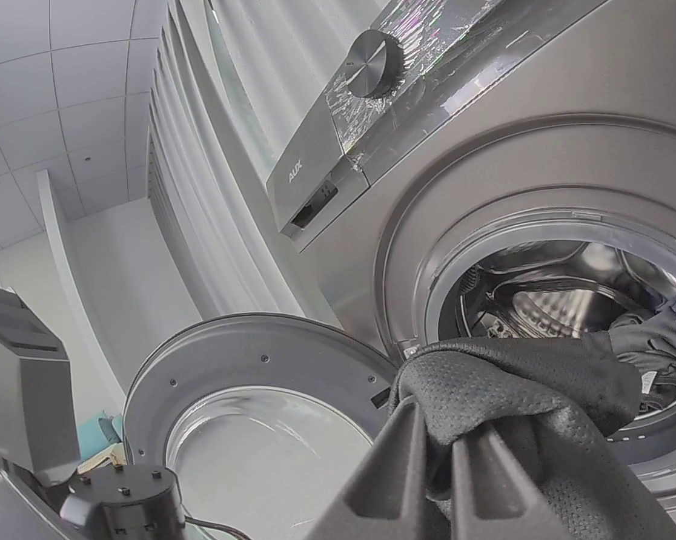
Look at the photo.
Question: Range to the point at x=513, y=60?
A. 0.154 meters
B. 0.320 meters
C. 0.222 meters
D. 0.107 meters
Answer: A

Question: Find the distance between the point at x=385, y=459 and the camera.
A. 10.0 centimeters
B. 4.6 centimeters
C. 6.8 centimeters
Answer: C

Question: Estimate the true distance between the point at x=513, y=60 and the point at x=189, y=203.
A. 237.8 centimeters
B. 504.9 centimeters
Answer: A

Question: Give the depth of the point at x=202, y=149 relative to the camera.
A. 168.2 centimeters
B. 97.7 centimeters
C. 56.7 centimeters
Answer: A

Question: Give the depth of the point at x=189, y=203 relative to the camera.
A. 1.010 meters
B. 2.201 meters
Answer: B

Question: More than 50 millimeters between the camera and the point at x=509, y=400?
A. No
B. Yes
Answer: B

